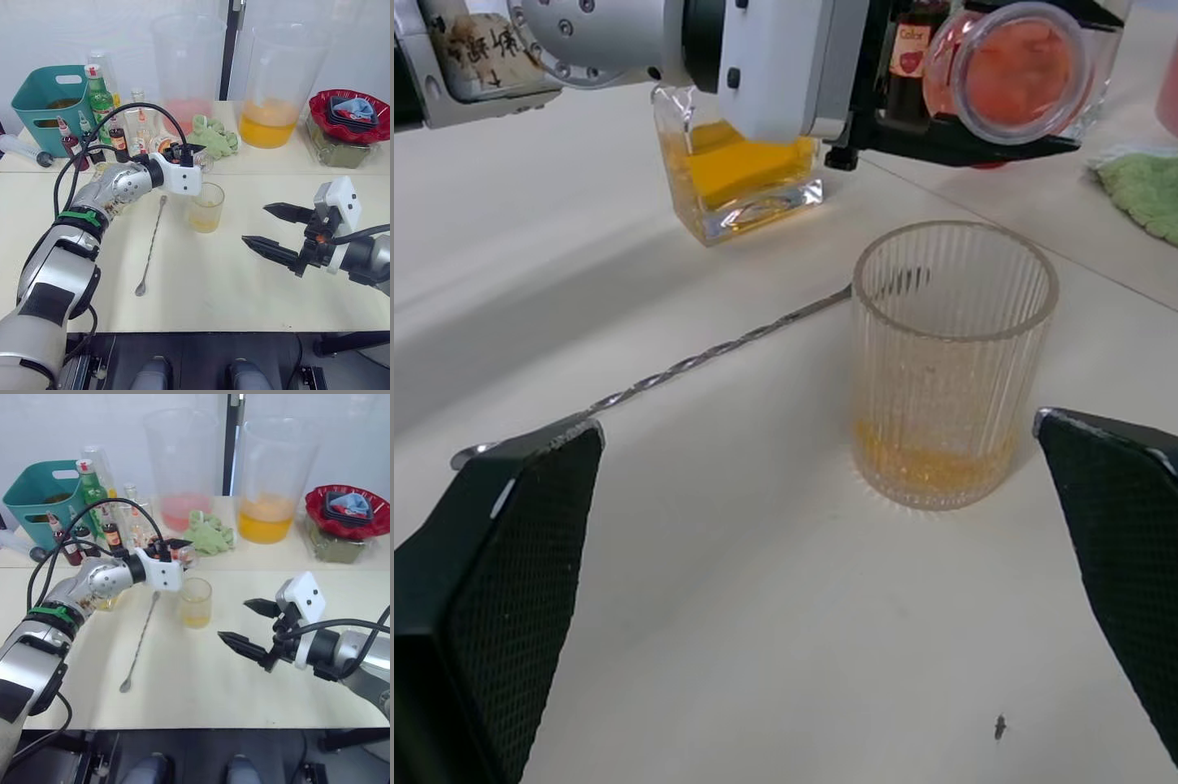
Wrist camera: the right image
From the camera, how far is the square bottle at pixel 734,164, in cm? 37.8 cm
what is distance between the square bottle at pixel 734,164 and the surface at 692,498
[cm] 21.0 cm
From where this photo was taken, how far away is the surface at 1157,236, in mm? 374 mm
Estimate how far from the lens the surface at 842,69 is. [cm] 19.8 cm
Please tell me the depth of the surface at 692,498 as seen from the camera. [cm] 27.0 cm
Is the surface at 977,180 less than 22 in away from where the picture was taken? yes
